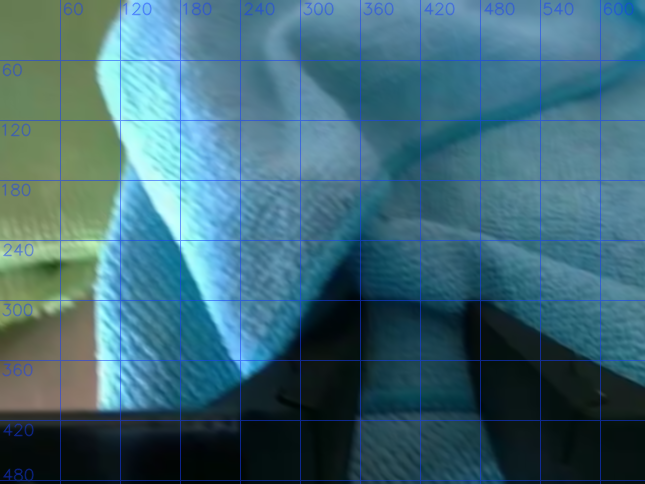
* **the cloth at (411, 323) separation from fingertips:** 0.7 cm
